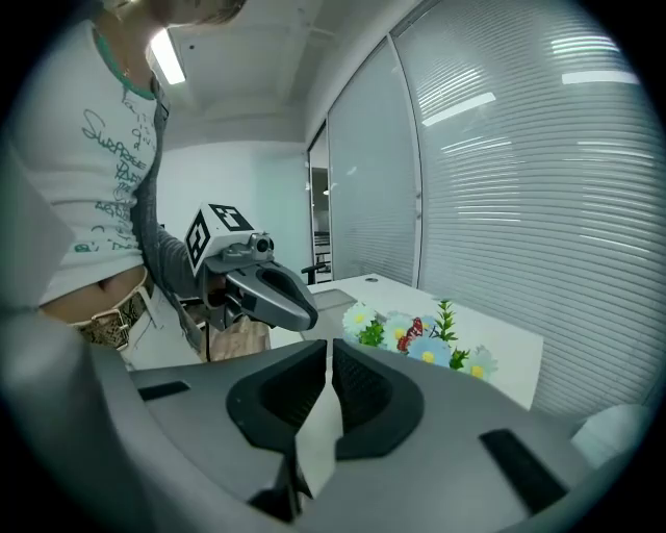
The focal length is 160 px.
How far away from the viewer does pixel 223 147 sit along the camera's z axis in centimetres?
182.9

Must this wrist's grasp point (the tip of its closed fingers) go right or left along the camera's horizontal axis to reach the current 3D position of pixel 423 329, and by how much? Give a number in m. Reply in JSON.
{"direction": "right", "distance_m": 0.090}

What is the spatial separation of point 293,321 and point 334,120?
1908 mm

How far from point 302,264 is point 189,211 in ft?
6.618

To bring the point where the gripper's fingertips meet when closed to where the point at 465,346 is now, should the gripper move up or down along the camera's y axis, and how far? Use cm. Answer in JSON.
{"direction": "down", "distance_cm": 14.0}

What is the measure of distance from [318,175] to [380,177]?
6.308ft

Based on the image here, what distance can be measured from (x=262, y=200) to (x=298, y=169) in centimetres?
77.3

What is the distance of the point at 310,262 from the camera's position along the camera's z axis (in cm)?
268.7

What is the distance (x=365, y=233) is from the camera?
1.127 m

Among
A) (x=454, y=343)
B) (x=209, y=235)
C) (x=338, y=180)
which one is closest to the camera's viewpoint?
(x=209, y=235)

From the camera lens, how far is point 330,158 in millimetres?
1508

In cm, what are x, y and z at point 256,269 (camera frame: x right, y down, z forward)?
(-9.4, 0.6, 18.2)

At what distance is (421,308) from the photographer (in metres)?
0.478

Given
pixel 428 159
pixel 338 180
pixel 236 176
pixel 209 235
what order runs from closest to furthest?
pixel 209 235 < pixel 428 159 < pixel 338 180 < pixel 236 176

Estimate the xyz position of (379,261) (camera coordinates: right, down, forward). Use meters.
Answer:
(0.311, -0.015, 1.030)

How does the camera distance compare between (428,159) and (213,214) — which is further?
(428,159)

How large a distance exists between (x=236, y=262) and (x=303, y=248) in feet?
8.119

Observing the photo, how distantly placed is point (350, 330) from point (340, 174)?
59.07 inches

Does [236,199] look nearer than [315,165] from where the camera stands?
Yes

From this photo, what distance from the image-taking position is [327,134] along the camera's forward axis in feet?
4.860

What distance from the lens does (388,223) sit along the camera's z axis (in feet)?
2.938

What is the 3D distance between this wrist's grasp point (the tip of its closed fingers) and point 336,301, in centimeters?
46.9

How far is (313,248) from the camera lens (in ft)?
8.720

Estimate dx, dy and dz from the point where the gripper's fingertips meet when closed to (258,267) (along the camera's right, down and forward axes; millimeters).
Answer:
(-87, -49, 82)

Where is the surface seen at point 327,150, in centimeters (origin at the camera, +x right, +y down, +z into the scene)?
(-6.3, -127.4, 154.1)

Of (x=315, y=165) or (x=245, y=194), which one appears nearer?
(x=245, y=194)

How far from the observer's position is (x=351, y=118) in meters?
1.036
